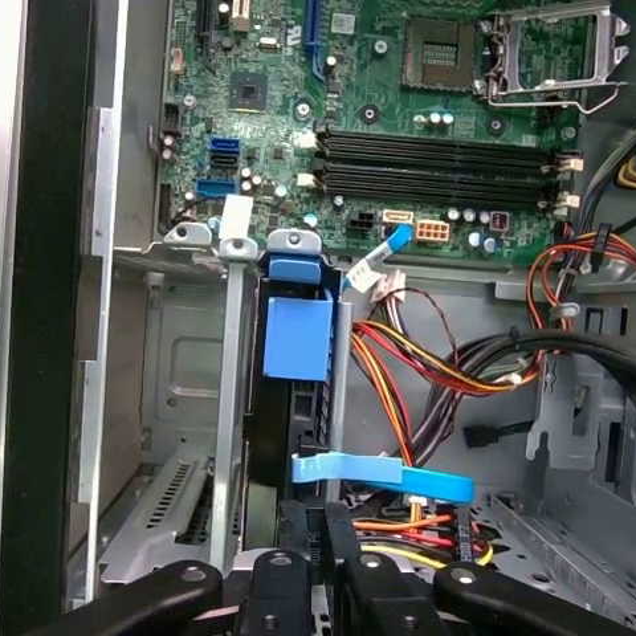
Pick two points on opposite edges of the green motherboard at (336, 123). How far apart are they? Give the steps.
Actual span: about 24.4 cm
Edge pixels: (164, 114), (577, 137)
Span in pixels = sqrt((577 - 164)^2 + (137 - 114)^2) = 414 px
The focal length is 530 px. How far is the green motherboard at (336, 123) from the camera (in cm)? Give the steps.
Distance from the camera = focal length * actual span / span in pixels = 530 * 24.4 / 414 = 31.2 cm
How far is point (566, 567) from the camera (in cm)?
23.5
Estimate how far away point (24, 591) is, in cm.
15.7
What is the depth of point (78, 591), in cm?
16.3
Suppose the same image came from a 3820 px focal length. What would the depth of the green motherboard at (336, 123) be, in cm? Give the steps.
Distance from the camera = focal length * actual span / span in pixels = 3820 * 24.4 / 414 = 225.1 cm
